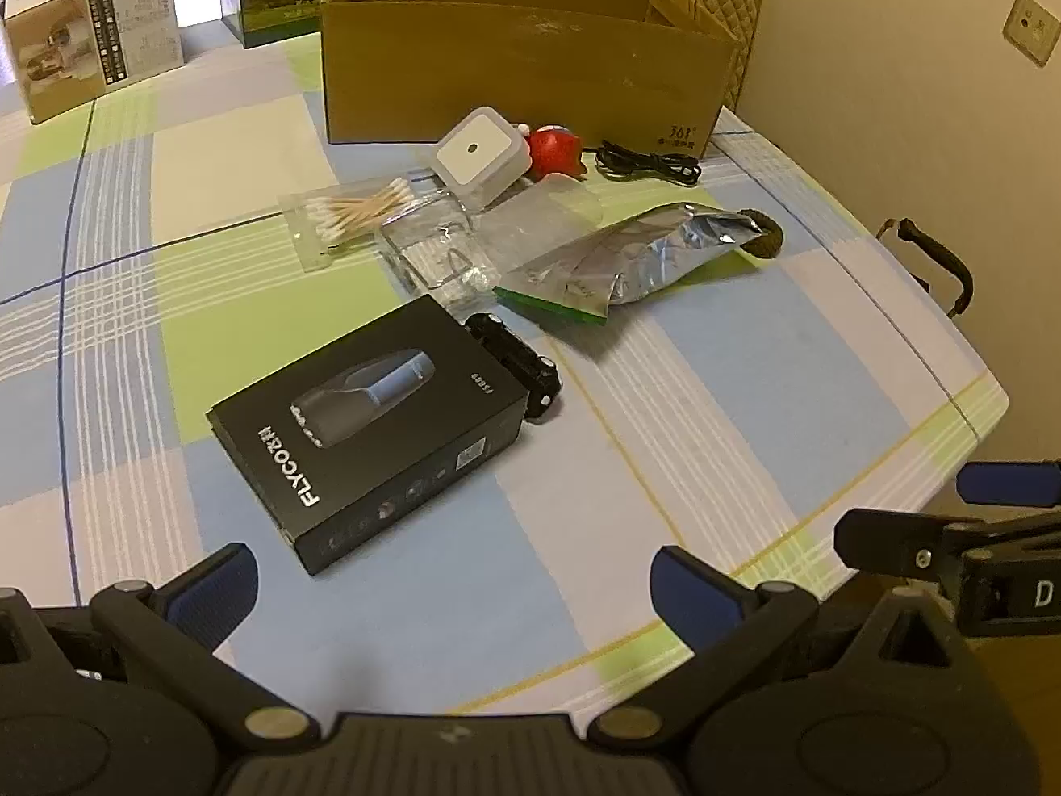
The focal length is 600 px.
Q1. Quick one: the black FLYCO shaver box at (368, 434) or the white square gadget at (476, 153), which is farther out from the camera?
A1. the white square gadget

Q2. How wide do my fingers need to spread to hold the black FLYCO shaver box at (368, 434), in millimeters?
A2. roughly 89 mm

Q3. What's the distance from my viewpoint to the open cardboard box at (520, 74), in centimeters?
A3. roughly 41.5 cm

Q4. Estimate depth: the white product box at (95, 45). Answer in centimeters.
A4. roughly 45.3 cm

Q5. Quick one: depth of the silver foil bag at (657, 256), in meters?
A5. roughly 0.332 m

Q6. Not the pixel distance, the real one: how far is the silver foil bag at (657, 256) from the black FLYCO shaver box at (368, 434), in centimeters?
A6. roughly 20.0 cm

